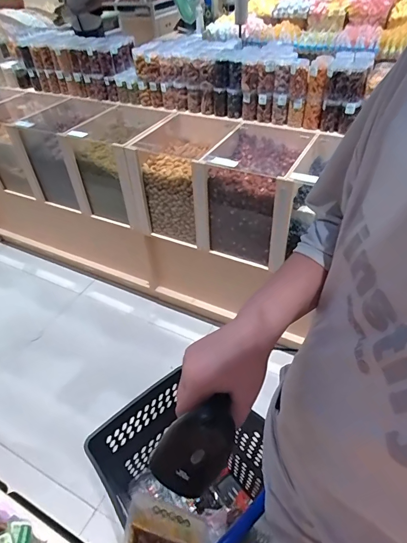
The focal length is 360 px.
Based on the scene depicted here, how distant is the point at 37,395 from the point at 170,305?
31.94 inches

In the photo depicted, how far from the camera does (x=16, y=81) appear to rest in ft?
6.938

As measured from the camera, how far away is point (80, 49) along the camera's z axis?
179.1 centimetres

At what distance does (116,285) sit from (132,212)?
2.314ft

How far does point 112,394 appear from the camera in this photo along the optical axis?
177.5 cm

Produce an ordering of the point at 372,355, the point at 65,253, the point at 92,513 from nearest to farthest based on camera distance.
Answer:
the point at 372,355, the point at 92,513, the point at 65,253

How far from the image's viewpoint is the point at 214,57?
5.239 feet

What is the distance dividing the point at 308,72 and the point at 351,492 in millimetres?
1445

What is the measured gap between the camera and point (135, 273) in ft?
6.624

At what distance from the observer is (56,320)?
202.6cm

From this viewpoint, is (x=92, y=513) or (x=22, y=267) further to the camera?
(x=22, y=267)

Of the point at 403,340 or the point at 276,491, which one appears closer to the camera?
the point at 403,340

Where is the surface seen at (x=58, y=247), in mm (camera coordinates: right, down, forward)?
(-905, -149, 2252)

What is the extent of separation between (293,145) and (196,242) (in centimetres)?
58.4

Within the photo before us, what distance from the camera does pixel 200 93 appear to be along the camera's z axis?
5.393ft

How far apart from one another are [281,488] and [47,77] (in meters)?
2.323

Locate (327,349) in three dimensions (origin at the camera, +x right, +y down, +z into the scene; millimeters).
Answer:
(119, 75, 346)

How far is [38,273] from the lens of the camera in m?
2.511

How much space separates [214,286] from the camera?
70.11 inches

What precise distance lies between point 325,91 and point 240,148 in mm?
406

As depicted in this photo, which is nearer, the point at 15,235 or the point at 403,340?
the point at 403,340

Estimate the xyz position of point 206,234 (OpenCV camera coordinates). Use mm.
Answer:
(15, -158, 1552)

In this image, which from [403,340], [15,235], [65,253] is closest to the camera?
[403,340]
